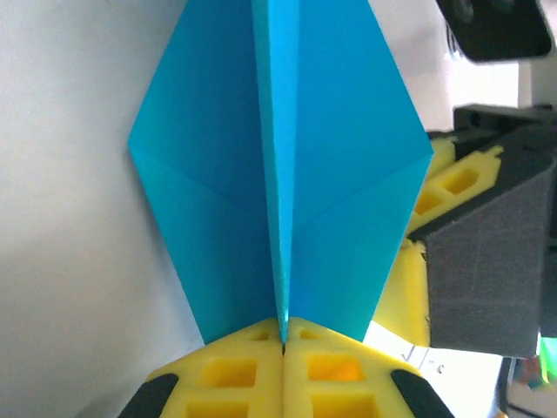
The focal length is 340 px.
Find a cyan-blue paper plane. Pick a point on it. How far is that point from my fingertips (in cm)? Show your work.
Where the fingertips would meet: at (284, 335), depth ≈ 9.4 cm
Cyan-blue paper plane: at (279, 144), depth ≈ 6.2 cm
Forward = object depth - fingertip depth = 6.2 - 9.4 = -3.2 cm
Right of the fingertips ≈ -0.1 cm
Down from the fingertips ≈ -4.6 cm
Total distance = √(forward² + right² + down²) = √((-3.2)² + (-0.1)² + (-4.6)²) = 5.6 cm
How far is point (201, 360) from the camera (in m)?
0.069
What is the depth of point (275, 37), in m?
0.055
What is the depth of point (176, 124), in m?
0.075
